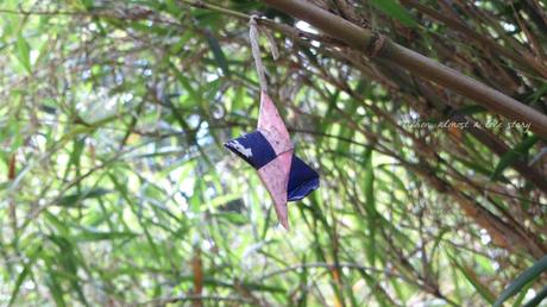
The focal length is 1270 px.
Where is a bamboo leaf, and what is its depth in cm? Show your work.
Pixel: (514, 156)
Edge pixels: (490, 177), (536, 136)
Size in the image = √((536 − 490)² + (177 − 136)²) = 62 px
Actual size ≈ 6.1 cm
Depth = focal length × actual size ÷ size in the image = 1270 × 6.1 ÷ 62 = 125.0 cm
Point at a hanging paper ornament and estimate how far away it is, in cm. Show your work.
Pixel: (275, 150)
Edge pixels: (251, 19), (287, 229)
Size in the image = √((287 − 251)² + (229 − 19)²) = 213 px
Actual size ≈ 14.6 cm
Depth = focal length × actual size ÷ size in the image = 1270 × 14.6 ÷ 213 = 87.1 cm
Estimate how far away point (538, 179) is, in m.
1.382
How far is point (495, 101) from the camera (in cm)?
96.7
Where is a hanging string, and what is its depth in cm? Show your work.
Pixel: (257, 52)
Edge pixels: (251, 16), (265, 92)
Size in the image = √((265 − 251)² + (92 − 16)²) = 77 px
Actual size ≈ 5.8 cm
Depth = focal length × actual size ÷ size in the image = 1270 × 5.8 ÷ 77 = 95.7 cm
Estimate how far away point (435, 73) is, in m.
0.952
